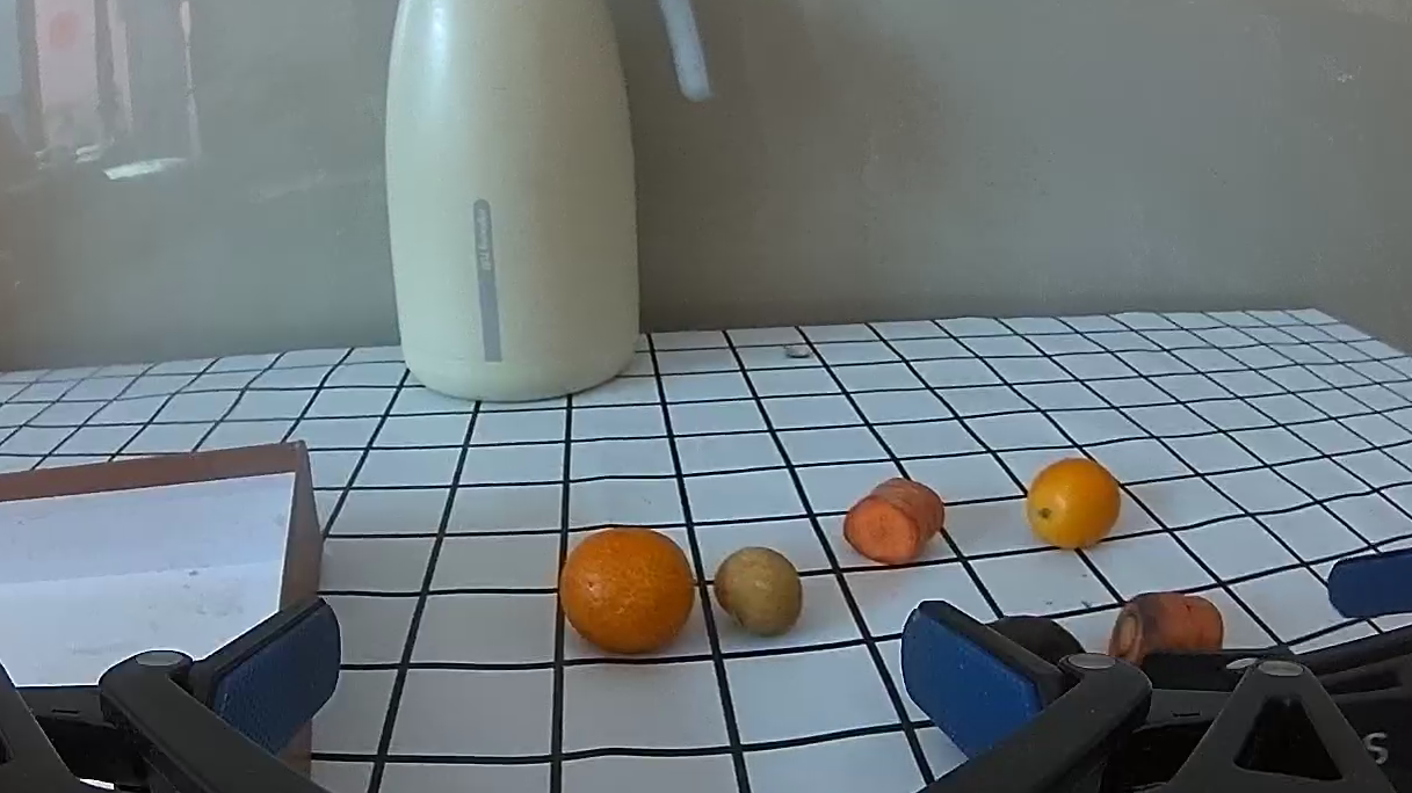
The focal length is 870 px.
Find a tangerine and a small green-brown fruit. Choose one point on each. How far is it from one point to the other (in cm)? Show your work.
Tangerine: pixel (627, 590), depth ≈ 24.0 cm
Small green-brown fruit: pixel (758, 587), depth ≈ 24.8 cm
Gap across the image ≈ 3.8 cm
Depth gap = 24.8 − 24.0 = 0.8 cm
Total distance = √(gap across the image² + depth gap²) = √(3.8² + 0.8²) = 3.9 cm
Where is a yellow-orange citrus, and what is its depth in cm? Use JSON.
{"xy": [1073, 503], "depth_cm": 27.5}
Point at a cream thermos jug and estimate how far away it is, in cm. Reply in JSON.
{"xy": [511, 155], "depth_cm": 39.5}
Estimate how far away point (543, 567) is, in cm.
29.9
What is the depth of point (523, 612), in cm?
27.4
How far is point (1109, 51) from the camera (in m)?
0.50
